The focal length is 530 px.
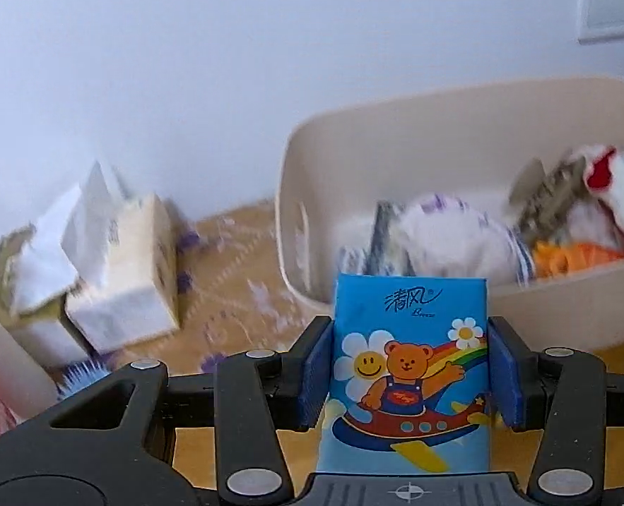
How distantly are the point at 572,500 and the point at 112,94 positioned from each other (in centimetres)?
45.9

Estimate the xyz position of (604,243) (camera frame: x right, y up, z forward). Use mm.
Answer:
(210, 4, 341)

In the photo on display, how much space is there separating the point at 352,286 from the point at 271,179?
39.4 centimetres

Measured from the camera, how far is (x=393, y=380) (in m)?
0.130

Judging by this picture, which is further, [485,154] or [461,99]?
[485,154]

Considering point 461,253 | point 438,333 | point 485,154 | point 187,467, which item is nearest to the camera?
point 438,333

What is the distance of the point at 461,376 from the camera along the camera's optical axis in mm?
128

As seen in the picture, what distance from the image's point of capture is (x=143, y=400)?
0.299 ft

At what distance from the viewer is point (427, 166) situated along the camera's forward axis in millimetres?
440

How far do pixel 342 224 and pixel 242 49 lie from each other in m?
0.177

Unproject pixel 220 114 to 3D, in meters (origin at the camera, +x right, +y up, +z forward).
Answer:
(-0.086, 0.123, 0.466)

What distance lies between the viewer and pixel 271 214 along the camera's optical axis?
0.521m

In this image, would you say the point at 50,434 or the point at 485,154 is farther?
the point at 485,154

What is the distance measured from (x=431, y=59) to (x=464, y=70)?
0.040 metres

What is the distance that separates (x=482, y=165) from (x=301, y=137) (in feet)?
0.532

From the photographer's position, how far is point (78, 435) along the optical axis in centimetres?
7.6

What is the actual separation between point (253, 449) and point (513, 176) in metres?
0.428

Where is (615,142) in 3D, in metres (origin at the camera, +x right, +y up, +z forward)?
(0.260, 0.093, 0.395)

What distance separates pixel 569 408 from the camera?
0.077 metres

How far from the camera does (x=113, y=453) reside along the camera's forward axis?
72 mm

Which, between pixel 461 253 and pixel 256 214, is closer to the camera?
pixel 461 253

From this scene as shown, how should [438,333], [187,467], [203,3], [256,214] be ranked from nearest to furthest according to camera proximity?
[438,333], [187,467], [203,3], [256,214]

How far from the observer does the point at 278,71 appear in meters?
0.450
